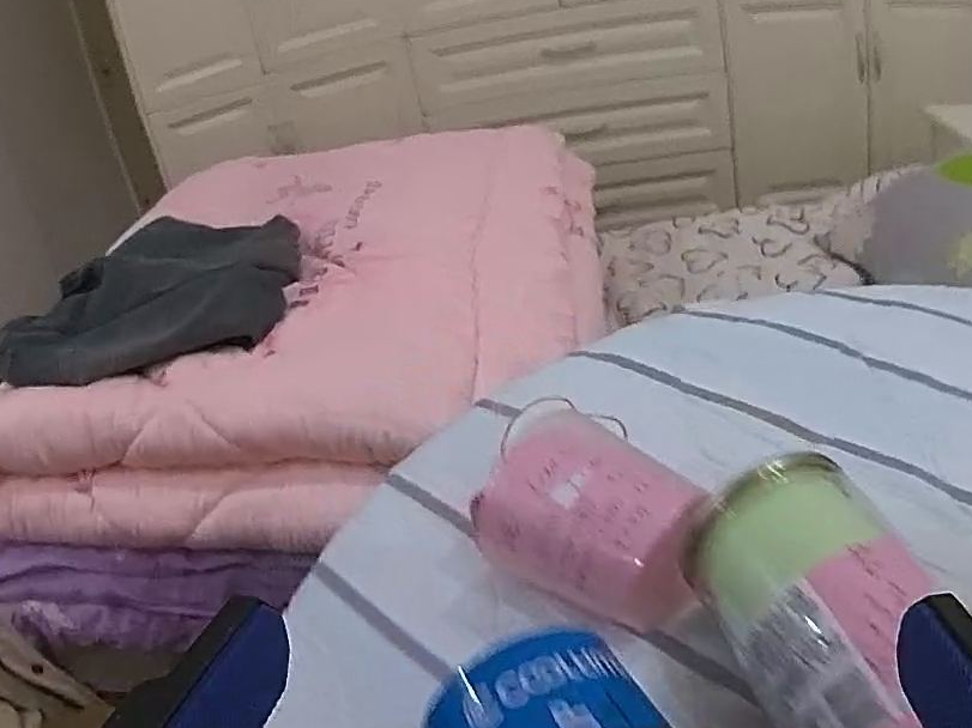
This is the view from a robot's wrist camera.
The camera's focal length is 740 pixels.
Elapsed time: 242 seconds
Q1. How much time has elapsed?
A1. The elapsed time is 242 seconds.

Q2. How wide is the small pink container at column 579, row 522 from the gripper's point of view, in m? Just the number.
A2. 0.075

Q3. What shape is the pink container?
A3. Roughly cylindrical

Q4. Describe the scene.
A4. A gripper's blue and black jaws are over a white surface with grey stripes, which holds a few cylindrical containers. Behind it, folded bedding is stacked with a dark cloth on top. Pale cabinets with doors and drawers line the back.

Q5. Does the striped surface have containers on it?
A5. Yes, there are containers on the striped surface.

